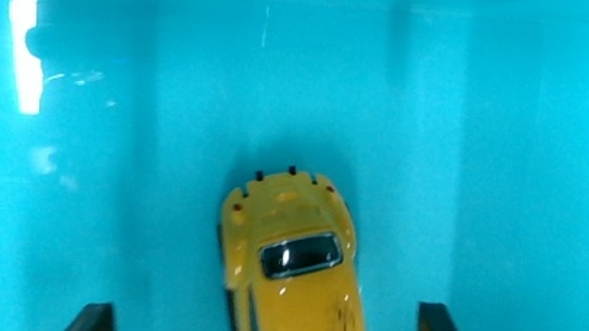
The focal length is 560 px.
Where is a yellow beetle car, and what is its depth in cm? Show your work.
Position in the image: (293, 323)
Endpoints: (231, 316), (361, 302)
Apparent size = √((361 - 231)² + (316 - 302)²) = 131 px
Actual size ≈ 3.9 cm
Depth = focal length · actual size / apparent size = 560 · 3.9 / 131 = 16.7 cm
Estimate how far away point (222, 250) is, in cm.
18.2
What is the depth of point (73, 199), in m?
0.183
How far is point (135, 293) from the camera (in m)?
0.195
